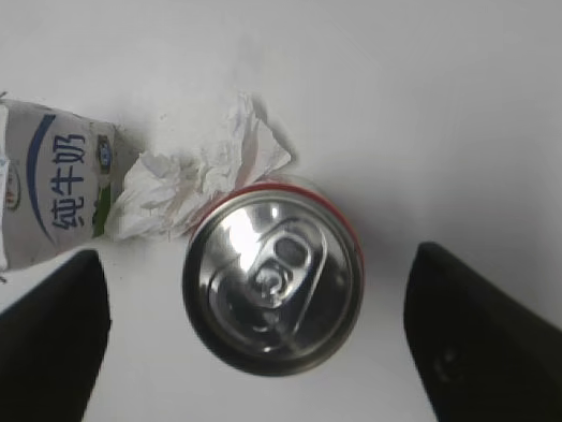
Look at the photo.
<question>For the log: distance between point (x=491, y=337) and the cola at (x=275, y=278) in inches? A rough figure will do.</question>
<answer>3</answer>
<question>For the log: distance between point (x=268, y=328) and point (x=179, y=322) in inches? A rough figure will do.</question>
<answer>6</answer>
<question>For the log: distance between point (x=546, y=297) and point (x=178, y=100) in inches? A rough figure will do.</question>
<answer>9</answer>
